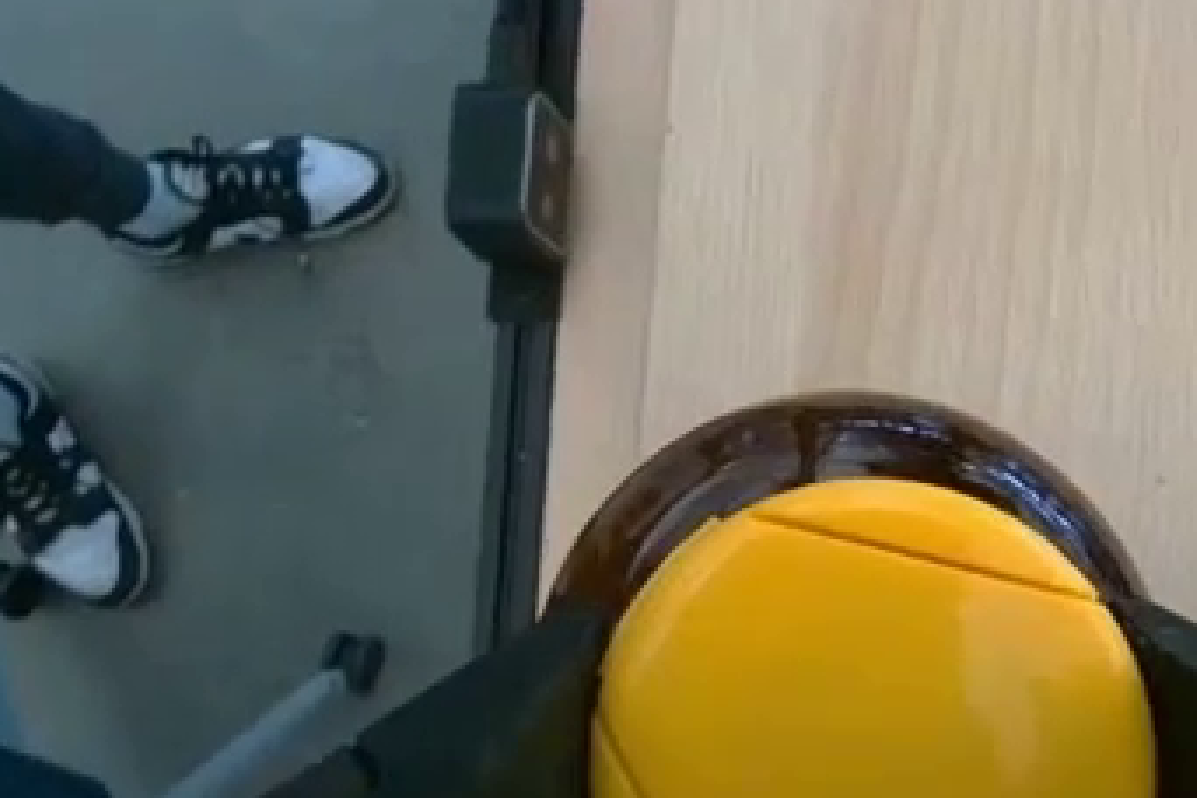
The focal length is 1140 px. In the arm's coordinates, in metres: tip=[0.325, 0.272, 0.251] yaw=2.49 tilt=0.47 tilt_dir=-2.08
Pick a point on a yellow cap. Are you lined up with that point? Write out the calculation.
Yellow cap: pixel (876, 785)
Spot straight below the gripper: (872, 640)
Offset right in the picture ~ 0.000 m
Offset up in the picture ~ -0.010 m
Picture right, in the arm's axes = (cos(yaw), sin(yaw)) = (cos(2.49), sin(2.49)) = (-0.795, 0.606)
Picture up, in the arm's axes = (-sin(yaw), cos(yaw)) = (-0.606, -0.795)
Move = offset right * picture right + offset up * picture up = 0.000 * (-0.795, 0.606) + (-0.010) * (-0.606, -0.795) = (0.006, 0.008) m
New position = tip + move = (0.325, 0.272) + (0.006, 0.008) = (0.331, 0.280) m
Distance to move = sqrt(0.006**2 + 0.008**2) = 0.010 m
Lined up (within 0.02 m)? 0.010 < 0.02, so yes
